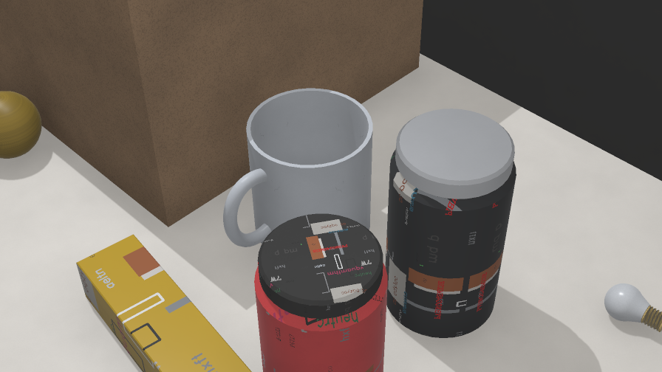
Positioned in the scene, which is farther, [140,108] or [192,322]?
[140,108]

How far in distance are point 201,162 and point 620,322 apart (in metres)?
0.33

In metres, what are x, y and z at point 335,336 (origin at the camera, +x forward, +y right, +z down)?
(0.514, 0.002, 0.084)

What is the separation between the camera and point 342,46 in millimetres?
777

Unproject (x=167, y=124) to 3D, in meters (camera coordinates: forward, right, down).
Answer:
(0.668, -0.118, -0.045)

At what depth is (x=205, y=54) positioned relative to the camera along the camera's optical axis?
26.07 inches

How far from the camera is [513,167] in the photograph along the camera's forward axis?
578mm

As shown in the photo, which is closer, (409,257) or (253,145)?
(409,257)

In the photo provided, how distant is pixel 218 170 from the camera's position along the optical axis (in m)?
0.74

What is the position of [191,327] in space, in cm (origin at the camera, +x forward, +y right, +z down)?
(60.4, -9.1, 9.2)

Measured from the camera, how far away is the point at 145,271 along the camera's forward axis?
2.099 feet

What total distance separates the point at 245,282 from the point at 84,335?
120 millimetres

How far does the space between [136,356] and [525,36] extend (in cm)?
77.4

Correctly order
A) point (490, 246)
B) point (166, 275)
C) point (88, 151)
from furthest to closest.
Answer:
point (88, 151), point (166, 275), point (490, 246)

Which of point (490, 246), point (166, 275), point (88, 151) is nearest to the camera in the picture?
point (490, 246)

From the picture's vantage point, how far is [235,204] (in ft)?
2.10

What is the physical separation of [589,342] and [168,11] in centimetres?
36.6

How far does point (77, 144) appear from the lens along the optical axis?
2.554ft

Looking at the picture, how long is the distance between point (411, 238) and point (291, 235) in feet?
0.29

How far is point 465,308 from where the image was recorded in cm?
61.7

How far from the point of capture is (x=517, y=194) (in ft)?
2.46

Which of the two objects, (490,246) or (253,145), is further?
(253,145)

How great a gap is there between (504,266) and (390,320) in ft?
0.34
